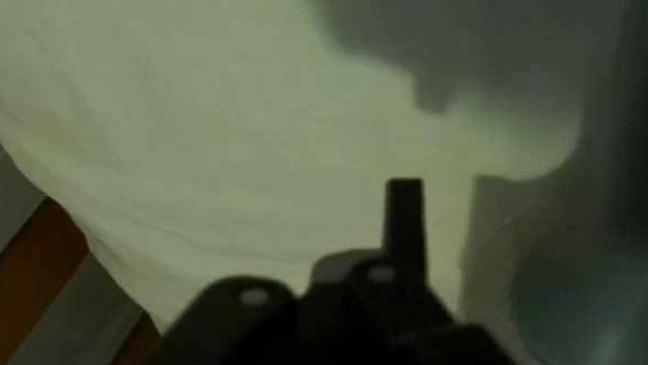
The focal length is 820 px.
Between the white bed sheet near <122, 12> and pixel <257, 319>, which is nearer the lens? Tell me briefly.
Pretty sure it's pixel <257, 319>.
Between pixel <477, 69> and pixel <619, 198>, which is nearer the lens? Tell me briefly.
Pretty sure it's pixel <619, 198>.
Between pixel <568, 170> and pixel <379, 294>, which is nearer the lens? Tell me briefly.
Pretty sure it's pixel <379, 294>.
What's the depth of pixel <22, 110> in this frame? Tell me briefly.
Depth: 293 mm.
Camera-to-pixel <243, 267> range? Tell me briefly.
Approximately 294 mm.
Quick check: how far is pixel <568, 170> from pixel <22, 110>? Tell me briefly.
191 mm or so.
